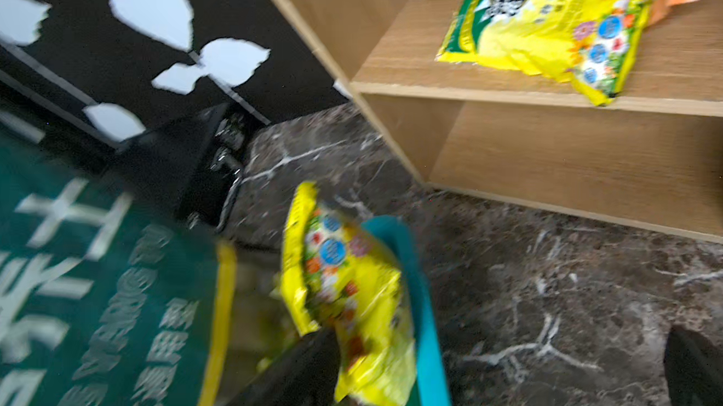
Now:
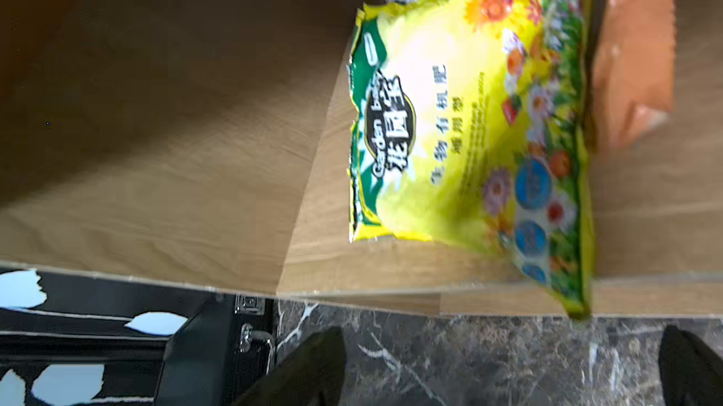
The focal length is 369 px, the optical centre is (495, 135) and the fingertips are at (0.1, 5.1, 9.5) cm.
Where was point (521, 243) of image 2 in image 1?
[592, 55]
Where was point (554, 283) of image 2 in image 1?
[599, 82]
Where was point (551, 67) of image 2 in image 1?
out of view
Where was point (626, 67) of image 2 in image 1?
out of view
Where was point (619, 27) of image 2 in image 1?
out of view
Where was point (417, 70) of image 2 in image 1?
out of view
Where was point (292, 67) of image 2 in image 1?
out of view
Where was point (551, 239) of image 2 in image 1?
[609, 57]
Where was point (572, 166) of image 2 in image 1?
[635, 24]
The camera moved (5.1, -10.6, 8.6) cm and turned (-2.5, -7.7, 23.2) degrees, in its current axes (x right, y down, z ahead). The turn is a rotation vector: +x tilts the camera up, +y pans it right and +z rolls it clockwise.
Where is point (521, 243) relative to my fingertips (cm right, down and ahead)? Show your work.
Same point in image 1: (592, 55)
Lens distortion: small
With the camera's turn undone = (592, 55) rotated by (2.5, 7.7, -23.2) degrees = (602, -9)
Shift in y = -9 - 243 = -252 px
Pixels from centre = -9 - 135 = -144 px
Depth = (focal length * move down - pixels from centre * move ahead) / shift = (369 * (-10.6) - (-144) * 8.6) / (-252) = (-3911.4 - (-1238.4)) / (-252) = -2673 / (-252) = 10.6 cm
Right of the camera: about 0.7 cm
Down from the camera: about 2.9 cm
Offset = (right, down, depth) - fingertips = (0.7, 2.9, 10.6) - (0.1, 5.1, 9.5) = (0.6, -2.2, 1.1) cm
Between the fingers? no
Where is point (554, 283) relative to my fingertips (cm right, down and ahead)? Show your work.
Same point in image 1: (599, 82)
Lens distortion: small
With the camera's turn undone = (599, 82) rotated by (2.5, 7.7, -23.2) degrees = (620, 14)
Shift in y = 14 - 283 = -269 px
Pixels from centre = 14 - 135 = -121 px
Depth = (focal length * move down - pixels from centre * move ahead) / shift = (369 * (-10.6) - (-121) * 8.6) / (-269) = (-3911.4 - (-1040.6)) / (-269) = -2870.8 / (-269) = 10.7 cm
Right of the camera: about 1.7 cm
Down from the camera: about 4.0 cm
Offset = (right, down, depth) - fingertips = (1.7, 4.0, 10.7) - (0.1, 5.1, 9.5) = (1.6, -1.1, 1.2) cm
Between the fingers? no
